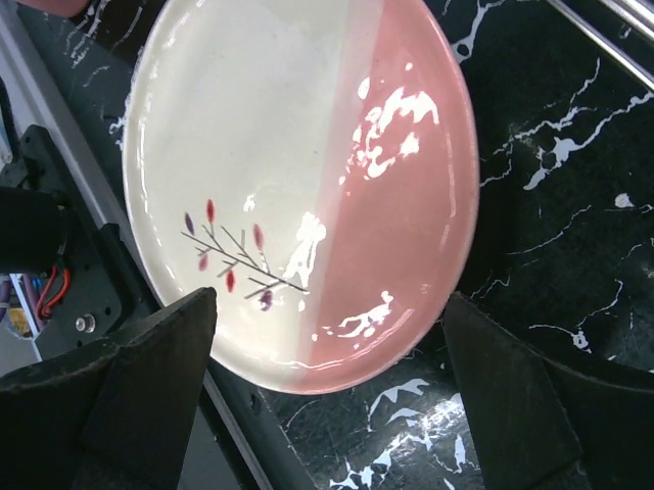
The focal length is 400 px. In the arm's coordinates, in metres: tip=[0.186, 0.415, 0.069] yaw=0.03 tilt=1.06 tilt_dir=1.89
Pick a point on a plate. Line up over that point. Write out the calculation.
Plate: at (300, 165)
Where the gripper would land: (363, 300)
Gap right in the image: about -0.027 m
Gap up in the image: about 0.064 m
Image right, in the arm's axes = (cos(yaw), sin(yaw)) = (cos(0.03), sin(0.03)) = (1.000, 0.030)
Image up, in the arm's axes = (-sin(yaw), cos(yaw)) = (-0.030, 1.000)
Move = gap right * image right + gap up * image up = -0.027 * (1.000, 0.030) + 0.064 * (-0.030, 1.000) = (-0.029, 0.063) m
Target = tip + move = (0.186, 0.415) + (-0.029, 0.063) = (0.157, 0.478) m
Distance to move = sqrt((-0.029)^2 + 0.063^2) = 0.069 m
Lined up before moving (within 0.02 m)? 0.069 >= 0.02, so no
